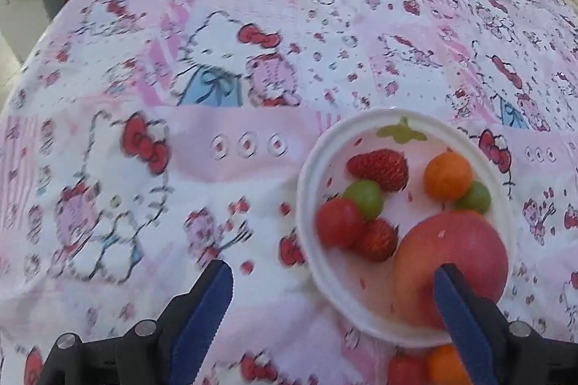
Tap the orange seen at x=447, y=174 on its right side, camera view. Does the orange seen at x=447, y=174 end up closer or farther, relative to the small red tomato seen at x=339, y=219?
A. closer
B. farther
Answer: A
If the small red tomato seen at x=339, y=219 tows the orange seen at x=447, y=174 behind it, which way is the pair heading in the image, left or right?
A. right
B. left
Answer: B
